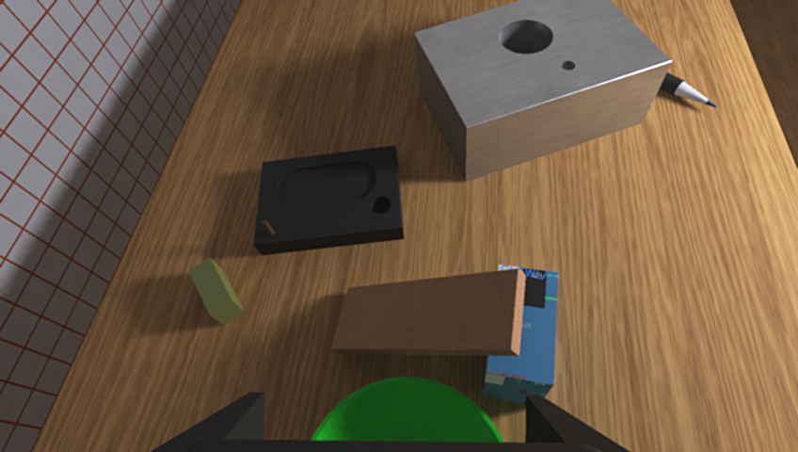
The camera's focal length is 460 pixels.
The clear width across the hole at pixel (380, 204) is 20 mm.
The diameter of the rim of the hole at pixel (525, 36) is 51 mm.
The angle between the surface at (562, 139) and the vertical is 0 degrees.
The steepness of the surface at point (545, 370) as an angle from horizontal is 0 degrees.
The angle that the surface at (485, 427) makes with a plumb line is 24 degrees.
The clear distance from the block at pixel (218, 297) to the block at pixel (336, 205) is 37 mm.
